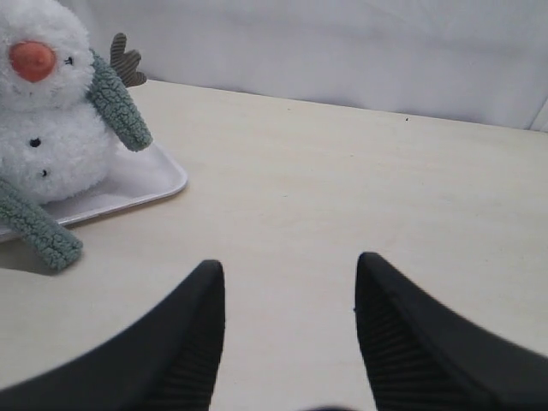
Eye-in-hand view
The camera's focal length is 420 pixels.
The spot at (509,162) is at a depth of 58.7 cm.
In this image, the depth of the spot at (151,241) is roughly 38.5 cm.
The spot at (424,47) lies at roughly 63.6 cm from the camera.
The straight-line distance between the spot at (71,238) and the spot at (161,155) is 17.4 cm.
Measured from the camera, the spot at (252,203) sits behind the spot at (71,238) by 10.2 cm.
